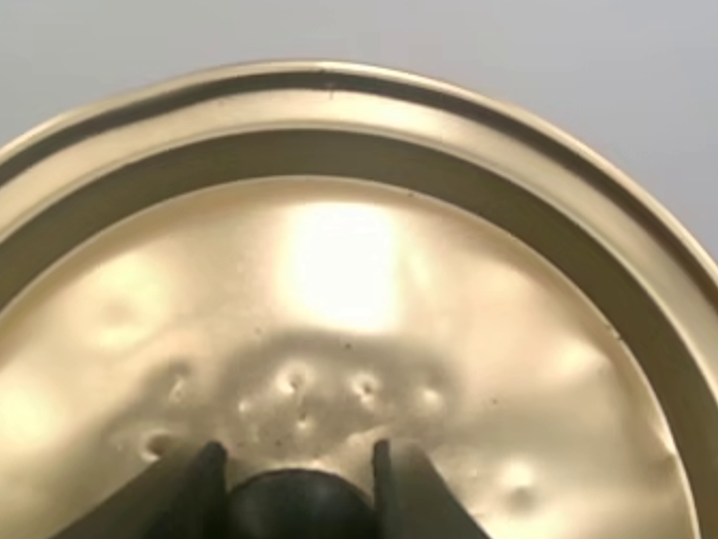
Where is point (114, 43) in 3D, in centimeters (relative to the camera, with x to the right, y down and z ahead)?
(-11.2, -10.3, 38.4)

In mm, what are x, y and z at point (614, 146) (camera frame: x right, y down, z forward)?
(124, -60, 399)

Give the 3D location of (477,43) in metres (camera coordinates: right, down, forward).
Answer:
(0.057, -0.108, 0.396)

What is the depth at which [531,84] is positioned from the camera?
1.303ft

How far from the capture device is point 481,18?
15.61 inches

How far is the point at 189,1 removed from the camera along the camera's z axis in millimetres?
387

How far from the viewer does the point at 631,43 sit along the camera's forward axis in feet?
1.320

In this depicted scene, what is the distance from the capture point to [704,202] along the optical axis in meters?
0.403

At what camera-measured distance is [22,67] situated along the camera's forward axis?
38.0cm

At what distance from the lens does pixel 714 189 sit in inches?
15.91

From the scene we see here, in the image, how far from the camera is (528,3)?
399 millimetres

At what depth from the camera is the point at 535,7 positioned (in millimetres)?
399
